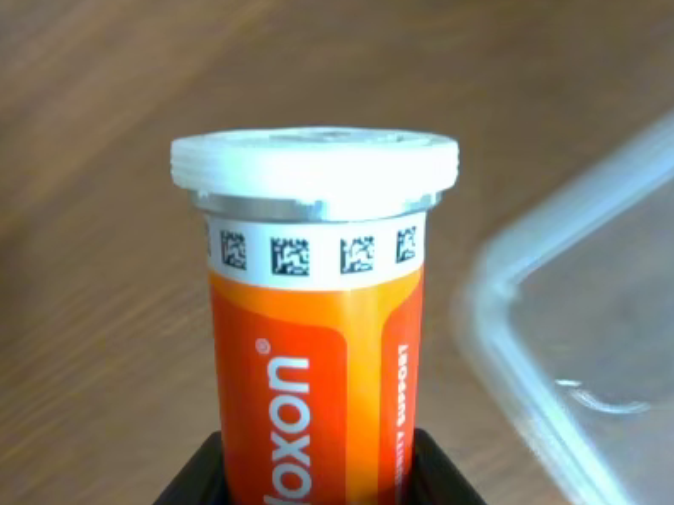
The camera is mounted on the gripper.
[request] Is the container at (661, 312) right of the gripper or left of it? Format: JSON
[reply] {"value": "right"}
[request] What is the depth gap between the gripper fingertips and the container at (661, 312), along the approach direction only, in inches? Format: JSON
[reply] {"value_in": 5.9}
